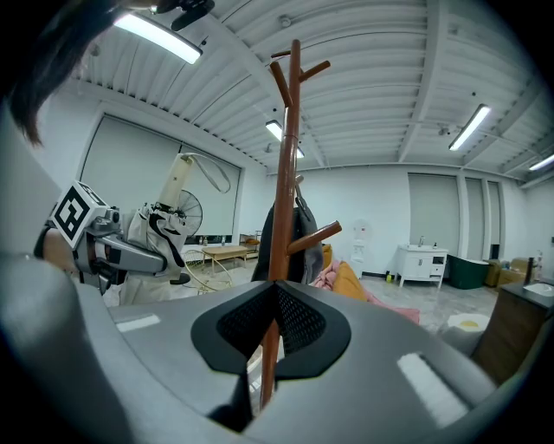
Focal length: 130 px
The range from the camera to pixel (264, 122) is 2.05 m.
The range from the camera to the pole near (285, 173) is 0.21 m.
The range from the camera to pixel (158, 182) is 1.87 m.
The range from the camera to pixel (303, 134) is 2.02 m.
